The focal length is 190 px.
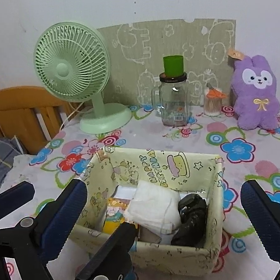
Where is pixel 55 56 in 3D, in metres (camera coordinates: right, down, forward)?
(-0.206, -0.190, 0.395)

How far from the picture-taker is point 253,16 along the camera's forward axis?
402 mm

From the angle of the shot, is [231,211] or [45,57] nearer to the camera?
[231,211]

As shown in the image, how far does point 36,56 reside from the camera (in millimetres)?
419

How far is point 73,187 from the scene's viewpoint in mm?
105

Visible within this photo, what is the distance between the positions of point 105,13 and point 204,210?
0.609 m

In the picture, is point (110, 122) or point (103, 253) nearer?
point (103, 253)

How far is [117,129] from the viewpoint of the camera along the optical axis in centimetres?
56.3

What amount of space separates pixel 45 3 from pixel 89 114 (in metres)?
0.474

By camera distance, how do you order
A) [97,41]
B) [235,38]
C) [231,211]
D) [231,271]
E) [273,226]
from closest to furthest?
[273,226] → [231,271] → [231,211] → [97,41] → [235,38]

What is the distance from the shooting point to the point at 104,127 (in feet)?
1.836

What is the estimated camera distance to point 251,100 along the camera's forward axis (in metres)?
0.432

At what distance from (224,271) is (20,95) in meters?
0.968

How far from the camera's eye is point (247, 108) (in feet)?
1.441

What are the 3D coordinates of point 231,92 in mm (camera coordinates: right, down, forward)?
(293, -153, 563)

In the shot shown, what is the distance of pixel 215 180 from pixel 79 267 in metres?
0.244

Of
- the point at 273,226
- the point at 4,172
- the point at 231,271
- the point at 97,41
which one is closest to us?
the point at 273,226

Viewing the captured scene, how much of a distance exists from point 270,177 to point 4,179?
1.017m

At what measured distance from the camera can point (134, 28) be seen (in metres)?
0.531

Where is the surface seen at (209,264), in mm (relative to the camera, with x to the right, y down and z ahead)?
(70, 138, 168)

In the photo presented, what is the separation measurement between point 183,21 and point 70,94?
1.248ft

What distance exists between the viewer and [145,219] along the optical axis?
246mm

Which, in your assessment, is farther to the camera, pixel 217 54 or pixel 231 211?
pixel 217 54
